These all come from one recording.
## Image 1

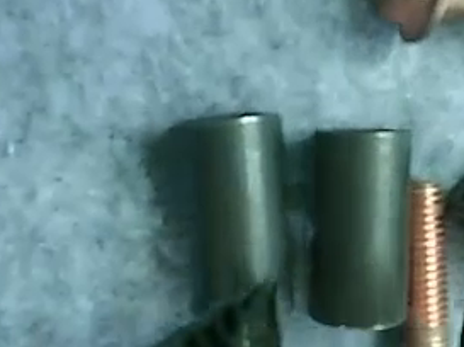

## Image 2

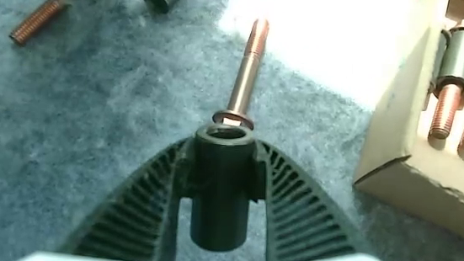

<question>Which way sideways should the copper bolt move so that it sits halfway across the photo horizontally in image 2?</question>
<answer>left</answer>
